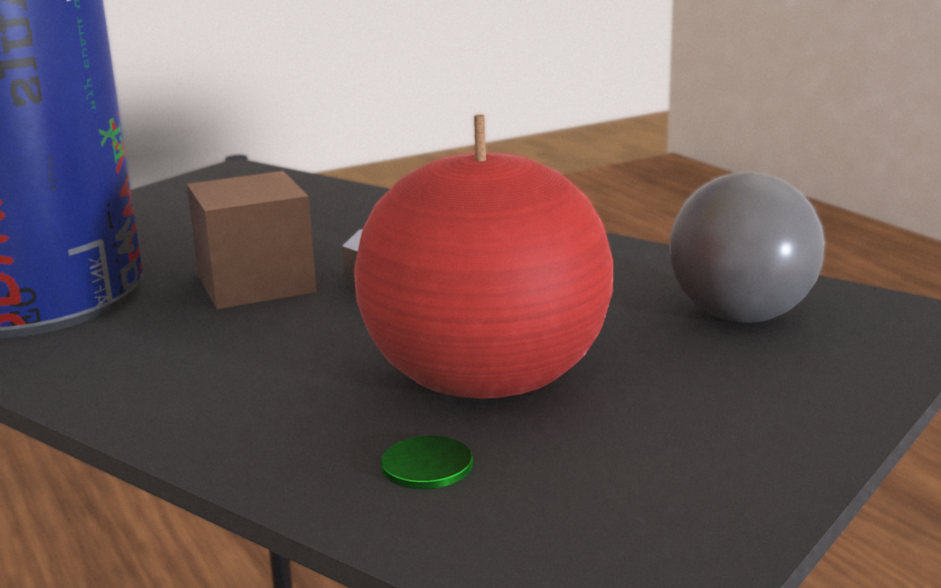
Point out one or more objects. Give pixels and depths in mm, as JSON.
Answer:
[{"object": "coin", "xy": [426, 462], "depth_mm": 244}, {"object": "cube", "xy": [252, 238], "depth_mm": 328}]

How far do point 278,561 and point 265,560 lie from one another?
0.100m

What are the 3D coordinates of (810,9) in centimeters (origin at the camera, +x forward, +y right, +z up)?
(117.8, 34.5, 28.9)

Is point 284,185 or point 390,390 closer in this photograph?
point 390,390

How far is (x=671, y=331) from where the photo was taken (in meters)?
0.307

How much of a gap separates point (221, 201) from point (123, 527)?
1.361 feet

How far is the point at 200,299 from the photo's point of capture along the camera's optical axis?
0.338m

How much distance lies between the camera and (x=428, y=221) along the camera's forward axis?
248 millimetres

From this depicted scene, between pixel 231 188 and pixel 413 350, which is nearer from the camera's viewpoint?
pixel 413 350

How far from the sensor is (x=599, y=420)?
26.3 centimetres

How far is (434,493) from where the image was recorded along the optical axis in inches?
9.29

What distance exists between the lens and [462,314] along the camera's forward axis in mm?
244

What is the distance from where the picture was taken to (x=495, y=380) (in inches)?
10.00

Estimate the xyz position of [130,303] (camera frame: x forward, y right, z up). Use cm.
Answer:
(33.7, -9.9, -0.3)

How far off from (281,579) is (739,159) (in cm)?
90.3

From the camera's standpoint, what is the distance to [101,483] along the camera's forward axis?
73.2cm

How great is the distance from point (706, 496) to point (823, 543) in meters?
0.024

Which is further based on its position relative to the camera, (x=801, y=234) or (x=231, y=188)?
(x=231, y=188)
